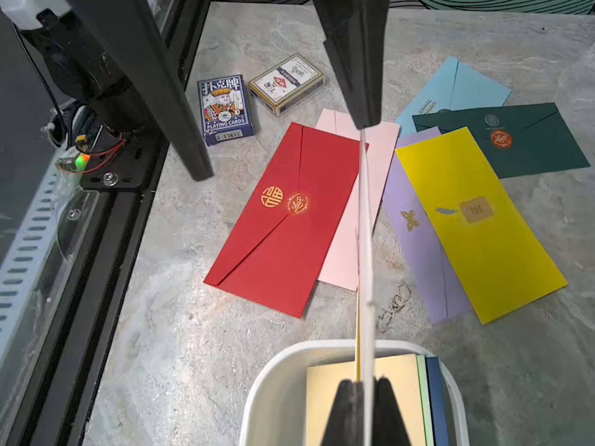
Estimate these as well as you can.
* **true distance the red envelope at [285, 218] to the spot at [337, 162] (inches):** 3.7
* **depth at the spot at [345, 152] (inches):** 16.6
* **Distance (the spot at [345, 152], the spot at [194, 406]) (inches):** 11.6
